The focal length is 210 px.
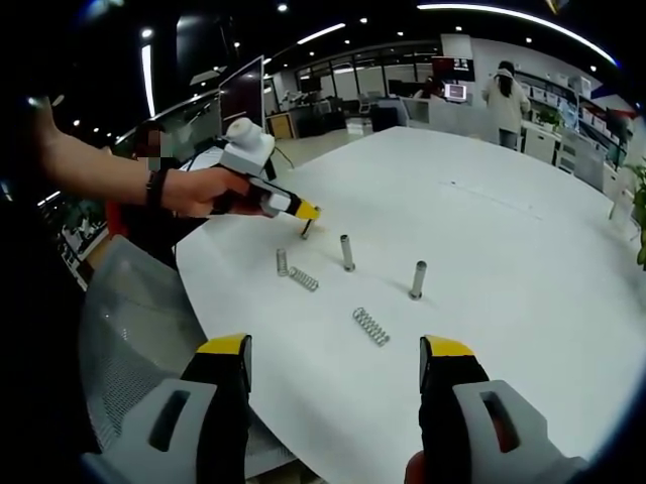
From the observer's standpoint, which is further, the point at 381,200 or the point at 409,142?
the point at 409,142

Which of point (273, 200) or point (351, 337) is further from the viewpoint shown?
point (273, 200)

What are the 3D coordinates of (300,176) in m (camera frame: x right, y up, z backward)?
(-0.092, 0.212, -0.623)

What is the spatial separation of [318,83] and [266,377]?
5771 mm

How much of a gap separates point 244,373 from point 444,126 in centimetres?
137.7

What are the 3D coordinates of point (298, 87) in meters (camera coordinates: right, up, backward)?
(-0.867, 4.296, -4.551)

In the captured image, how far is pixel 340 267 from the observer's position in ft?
1.037

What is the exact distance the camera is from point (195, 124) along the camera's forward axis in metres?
4.162

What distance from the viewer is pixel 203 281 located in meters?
0.346

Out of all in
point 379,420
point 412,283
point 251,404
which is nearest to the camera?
point 379,420

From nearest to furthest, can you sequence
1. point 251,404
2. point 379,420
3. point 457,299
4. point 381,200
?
point 379,420 < point 251,404 < point 457,299 < point 381,200

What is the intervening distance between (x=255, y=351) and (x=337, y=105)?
220.68 inches

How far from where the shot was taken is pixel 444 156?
600 mm

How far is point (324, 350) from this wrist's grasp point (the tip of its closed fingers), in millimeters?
113

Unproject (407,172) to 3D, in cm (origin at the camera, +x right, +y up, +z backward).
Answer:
(20.7, 19.9, -52.8)

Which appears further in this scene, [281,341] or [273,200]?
[273,200]

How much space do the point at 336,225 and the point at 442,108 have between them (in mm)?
1150

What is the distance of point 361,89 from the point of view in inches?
175.29

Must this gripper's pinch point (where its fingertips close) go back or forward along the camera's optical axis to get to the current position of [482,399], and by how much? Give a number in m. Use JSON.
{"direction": "back", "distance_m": 0.082}

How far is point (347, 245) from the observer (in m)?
0.277

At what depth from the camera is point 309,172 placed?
637 mm

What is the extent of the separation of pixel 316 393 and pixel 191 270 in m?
0.353

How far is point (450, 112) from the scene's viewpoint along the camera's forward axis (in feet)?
3.056

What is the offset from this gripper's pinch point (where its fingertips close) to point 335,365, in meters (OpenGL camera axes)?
(0.002, -0.068, -0.082)

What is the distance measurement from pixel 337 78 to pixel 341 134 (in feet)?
6.574

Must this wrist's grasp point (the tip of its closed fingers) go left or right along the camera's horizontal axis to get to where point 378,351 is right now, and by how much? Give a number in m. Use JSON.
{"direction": "right", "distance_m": 0.048}

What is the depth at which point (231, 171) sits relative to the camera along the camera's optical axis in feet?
0.849
